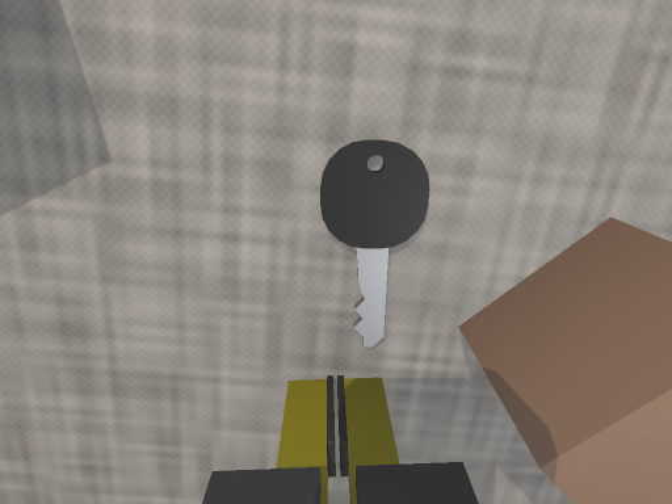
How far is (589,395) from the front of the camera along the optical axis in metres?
0.072

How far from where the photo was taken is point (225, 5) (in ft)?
0.279

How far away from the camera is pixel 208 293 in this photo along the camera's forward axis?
107 mm

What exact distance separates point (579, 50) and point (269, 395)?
113 millimetres

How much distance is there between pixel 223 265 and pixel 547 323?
0.250 ft

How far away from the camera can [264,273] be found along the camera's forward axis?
10.5 centimetres

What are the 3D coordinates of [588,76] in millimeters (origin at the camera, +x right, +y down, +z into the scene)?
(55, -38, 91)

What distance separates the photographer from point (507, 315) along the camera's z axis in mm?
101

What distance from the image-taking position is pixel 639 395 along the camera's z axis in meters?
0.066

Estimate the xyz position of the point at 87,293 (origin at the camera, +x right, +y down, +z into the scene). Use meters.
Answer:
(-0.063, 0.011, 0.106)

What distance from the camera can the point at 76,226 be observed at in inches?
3.94

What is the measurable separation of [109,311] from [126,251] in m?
0.018

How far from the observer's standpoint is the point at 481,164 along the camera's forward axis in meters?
0.097

